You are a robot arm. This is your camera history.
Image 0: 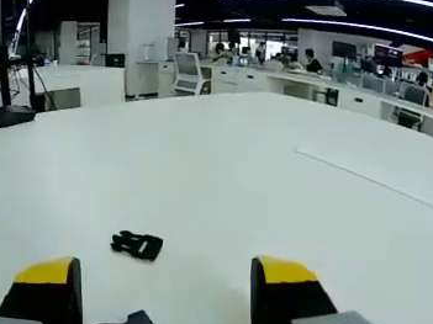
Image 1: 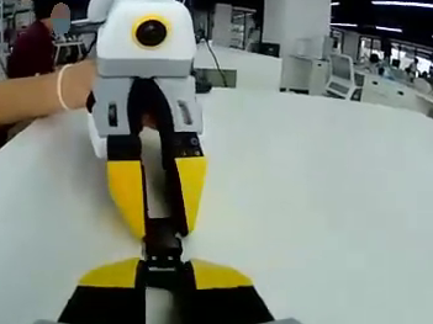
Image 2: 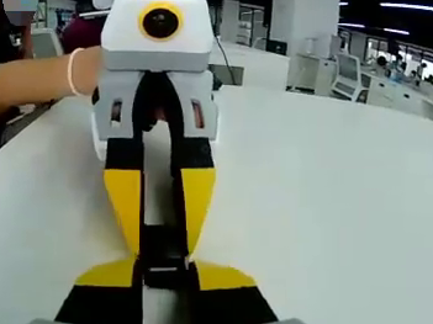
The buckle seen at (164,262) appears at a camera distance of 11.9 cm.
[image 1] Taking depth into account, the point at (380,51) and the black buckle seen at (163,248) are 573.6 cm apart.
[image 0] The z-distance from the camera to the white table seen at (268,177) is 27.6 cm.
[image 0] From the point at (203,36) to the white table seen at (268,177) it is 572.3 cm.
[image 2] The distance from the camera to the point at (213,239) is 14.7 cm.
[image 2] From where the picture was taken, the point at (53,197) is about 15.4 cm away.
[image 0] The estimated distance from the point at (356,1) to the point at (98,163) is 528.6 cm.
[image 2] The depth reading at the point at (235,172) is 22.2 cm.
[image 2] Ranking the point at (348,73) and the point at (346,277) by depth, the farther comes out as the point at (348,73).
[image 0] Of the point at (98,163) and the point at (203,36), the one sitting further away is the point at (203,36).
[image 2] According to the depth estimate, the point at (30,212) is 13.6 cm from the camera.
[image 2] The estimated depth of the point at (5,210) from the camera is 13.2 cm.
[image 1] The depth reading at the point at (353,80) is 262.7 cm.
